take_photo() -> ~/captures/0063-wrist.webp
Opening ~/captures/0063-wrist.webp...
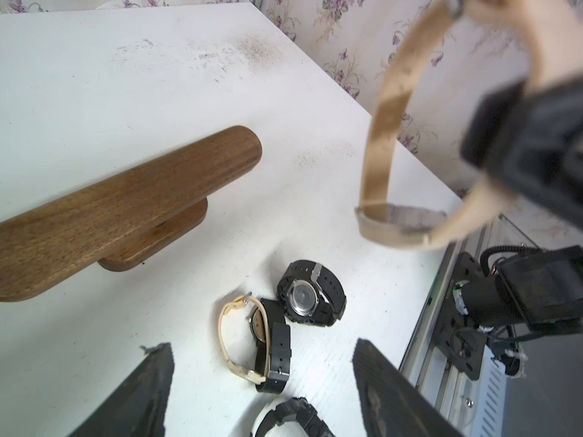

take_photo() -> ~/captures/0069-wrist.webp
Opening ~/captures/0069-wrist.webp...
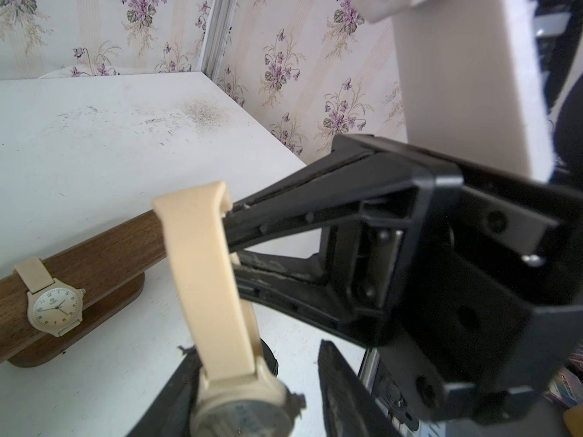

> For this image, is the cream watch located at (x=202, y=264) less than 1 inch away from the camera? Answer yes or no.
no
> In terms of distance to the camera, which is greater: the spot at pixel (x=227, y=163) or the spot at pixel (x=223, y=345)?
spot at pixel (x=227, y=163)
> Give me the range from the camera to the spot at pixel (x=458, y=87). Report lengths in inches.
3.2
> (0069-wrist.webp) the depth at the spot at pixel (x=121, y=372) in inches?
9.1
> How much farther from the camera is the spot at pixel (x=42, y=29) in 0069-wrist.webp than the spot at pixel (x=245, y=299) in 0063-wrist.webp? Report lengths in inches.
5.0
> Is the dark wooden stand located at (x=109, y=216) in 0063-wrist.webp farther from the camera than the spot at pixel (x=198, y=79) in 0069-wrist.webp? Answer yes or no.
no
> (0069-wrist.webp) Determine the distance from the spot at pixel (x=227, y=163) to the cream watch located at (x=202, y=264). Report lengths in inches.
18.5
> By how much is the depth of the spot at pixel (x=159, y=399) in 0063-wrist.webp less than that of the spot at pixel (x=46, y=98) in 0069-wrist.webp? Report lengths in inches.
11.5
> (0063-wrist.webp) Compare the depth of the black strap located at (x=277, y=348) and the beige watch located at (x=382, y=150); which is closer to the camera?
beige watch
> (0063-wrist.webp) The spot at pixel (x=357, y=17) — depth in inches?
23.3
